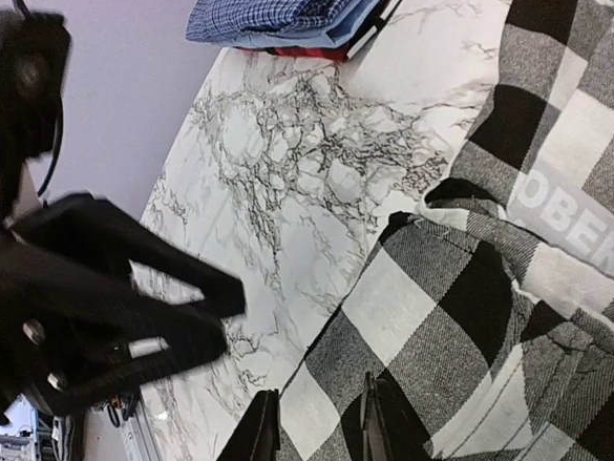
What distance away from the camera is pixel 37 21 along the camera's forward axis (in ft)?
0.26

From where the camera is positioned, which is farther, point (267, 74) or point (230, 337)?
point (267, 74)

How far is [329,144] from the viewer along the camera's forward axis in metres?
0.27

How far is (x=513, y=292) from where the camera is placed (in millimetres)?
123

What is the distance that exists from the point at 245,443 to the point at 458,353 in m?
0.10

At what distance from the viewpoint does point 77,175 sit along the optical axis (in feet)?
1.70

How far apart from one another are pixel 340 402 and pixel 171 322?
0.11m

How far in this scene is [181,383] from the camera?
0.34 meters

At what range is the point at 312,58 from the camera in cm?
31.2

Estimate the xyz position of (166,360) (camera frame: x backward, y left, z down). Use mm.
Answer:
(-101, 43, 40)

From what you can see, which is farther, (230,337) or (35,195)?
(230,337)

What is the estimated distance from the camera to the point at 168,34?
1.605ft

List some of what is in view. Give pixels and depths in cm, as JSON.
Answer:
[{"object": "dark blue shirts", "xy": [279, 5], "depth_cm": 21.8}]

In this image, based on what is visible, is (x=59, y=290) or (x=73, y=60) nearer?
(x=59, y=290)

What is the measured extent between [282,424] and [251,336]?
9.4cm

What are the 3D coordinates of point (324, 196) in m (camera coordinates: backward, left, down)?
(-0.255, -0.013, -0.024)

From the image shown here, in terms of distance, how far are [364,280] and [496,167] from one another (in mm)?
84

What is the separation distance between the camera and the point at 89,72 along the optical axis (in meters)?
0.46
